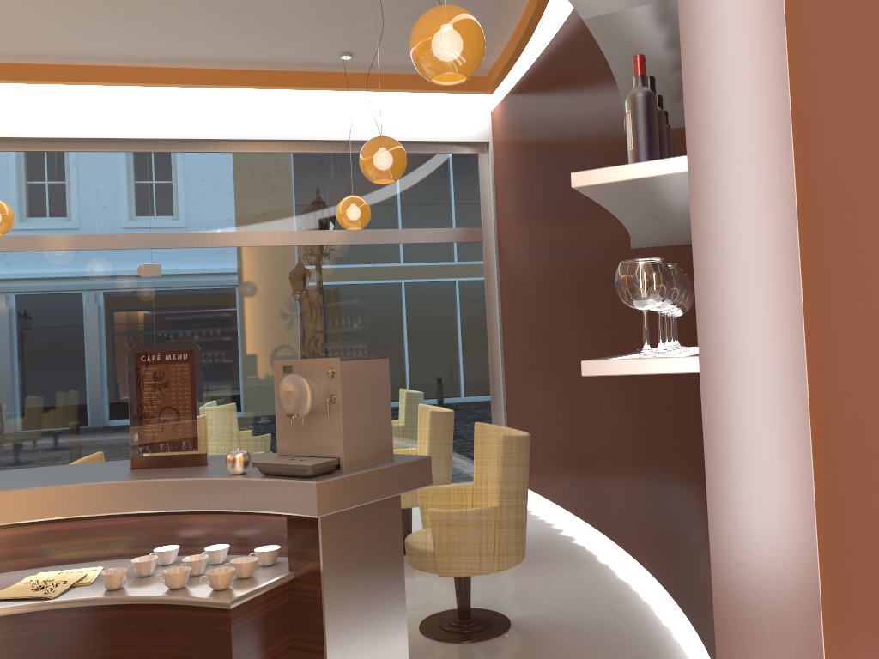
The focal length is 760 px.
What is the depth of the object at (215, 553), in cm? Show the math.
Edges: (204, 551), (228, 551)
True size ≈ 7.6 cm
Size in the image = 228 - 204 = 24 px
Depth = focal length * true size / size in the image = 760 * 7.6 / 24 = 240.7 cm
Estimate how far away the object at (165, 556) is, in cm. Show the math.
Edges: (153, 552), (178, 552)
True size ≈ 7.8 cm
Size in the image = 178 - 153 = 25 px
Depth = focal length * true size / size in the image = 760 * 7.8 / 25 = 237.1 cm
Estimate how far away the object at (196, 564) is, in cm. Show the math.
Edges: (181, 564), (206, 564)
True size ≈ 7.4 cm
Size in the image = 206 - 181 = 25 px
Depth = focal length * true size / size in the image = 760 * 7.4 / 25 = 225.0 cm
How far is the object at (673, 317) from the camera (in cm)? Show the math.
Edges: (685, 292), (668, 351)
True size ≈ 18.9 cm
Size in the image = sqrt((685 - 668)^2 + (351 - 292)^2) = 61 px
Depth = focal length * true size / size in the image = 760 * 18.9 / 61 = 235.5 cm
